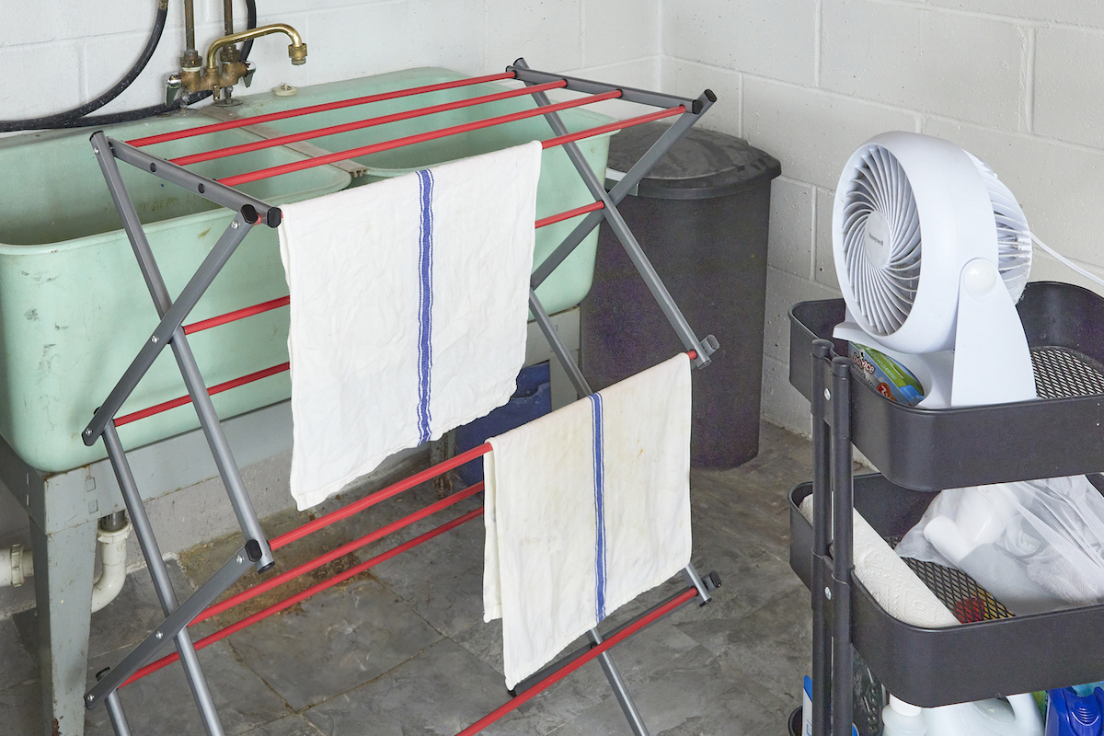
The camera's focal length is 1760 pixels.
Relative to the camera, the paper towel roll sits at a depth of 2.3 m.
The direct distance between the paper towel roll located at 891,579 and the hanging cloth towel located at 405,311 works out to 0.7 m.
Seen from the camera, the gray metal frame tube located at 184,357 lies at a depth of 2.3 m.
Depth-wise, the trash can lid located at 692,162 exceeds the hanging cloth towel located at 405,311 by 1.1 m.
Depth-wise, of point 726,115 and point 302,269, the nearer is point 302,269.
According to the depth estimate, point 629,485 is 2.7 m from the camera.
